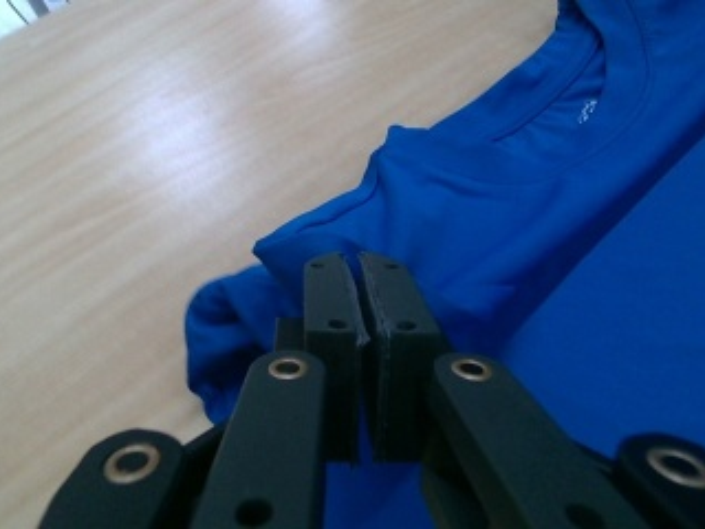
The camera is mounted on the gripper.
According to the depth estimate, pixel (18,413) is 0.158 meters from the camera.
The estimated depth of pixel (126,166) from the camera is 0.234 meters.
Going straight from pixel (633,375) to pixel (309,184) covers 0.137 meters.
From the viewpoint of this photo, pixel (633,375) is 0.123 meters away.
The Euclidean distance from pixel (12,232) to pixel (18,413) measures 0.101 meters.
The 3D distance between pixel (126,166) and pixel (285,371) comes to 0.203 meters.
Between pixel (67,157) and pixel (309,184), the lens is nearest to pixel (309,184).
